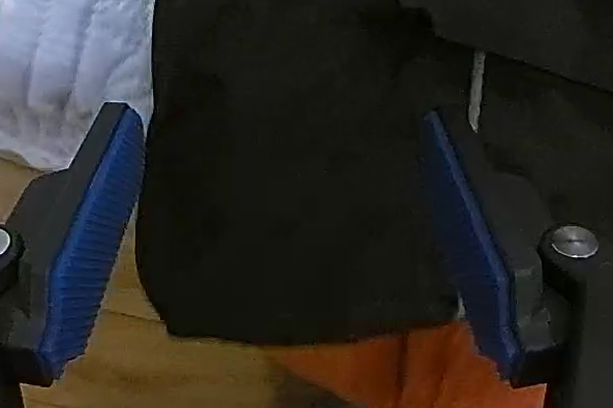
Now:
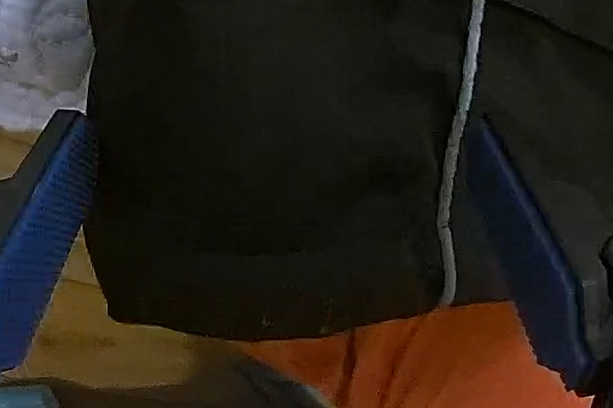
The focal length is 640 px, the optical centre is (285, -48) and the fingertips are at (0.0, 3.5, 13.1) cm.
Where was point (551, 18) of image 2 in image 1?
[550, 67]
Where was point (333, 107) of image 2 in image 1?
[351, 151]
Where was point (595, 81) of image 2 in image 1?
[609, 122]
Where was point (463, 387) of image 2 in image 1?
[499, 402]
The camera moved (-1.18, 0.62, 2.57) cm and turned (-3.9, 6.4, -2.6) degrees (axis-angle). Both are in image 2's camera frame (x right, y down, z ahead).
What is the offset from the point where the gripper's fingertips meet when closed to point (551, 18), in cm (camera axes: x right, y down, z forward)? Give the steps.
In image 1: (550, 67)
Lens distortion: large, but it mostly cancels out here
Corrected for the turn = (550, 67) rotated by (3.9, -6.4, 2.6) degrees = (463, 29)
Disparity in x = 463 - 551 = -88 px
Pixels from centre = 463 - 285 = 178 px
Depth = (focal length * move right - pixels from centre * move ahead) / disparity = (640 * (-1.18) - 178 * 2.57) / (-88) = (-755.2 - 457.46) / (-88) = -1212.66 / (-88) = 13.8 cm
Right of the camera ≈ 6.1 cm
Down from the camera ≈ 1.5 cm
From the fingertips = (right, down, depth) - fingertips = (6.1, 1.5, 13.8) - (0.0, 3.5, 13.1) = (6.1, -2.0, 0.7) cm
Between the fingers? no
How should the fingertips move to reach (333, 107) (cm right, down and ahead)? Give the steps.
In image 1: (351, 151)
Lens distortion: small
Corrected for the turn = (351, 151) rotated by (3.9, -6.4, 2.6) degrees = (271, 104)
Disparity in x = 271 - 333 = -62 px
Pixels from centre = 271 - 285 = -14 px
Depth = (focal length * move right - pixels from centre * move ahead) / disparity = (640 * (-1.18) - (-14) * 2.57) / (-62) = (-755.2 - (-35.98)) / (-62) = -719.22 / (-62) = 11.6 cm
Right of the camera = (x - centre x) * depth / focal length = (333 - 285) * 11.6 / 640 = 0.9 cm
Down from the camera = (y - centre y) * depth / focal length = (107 - (-48)) * 11.6 / 640 = 2.8 cm
From the fingertips = (right, down, depth) - fingertips = (0.9, 2.8, 11.6) - (0.0, 3.5, 13.1) = (0.9, -0.7, -1.5) cm
Between the fingers? yes
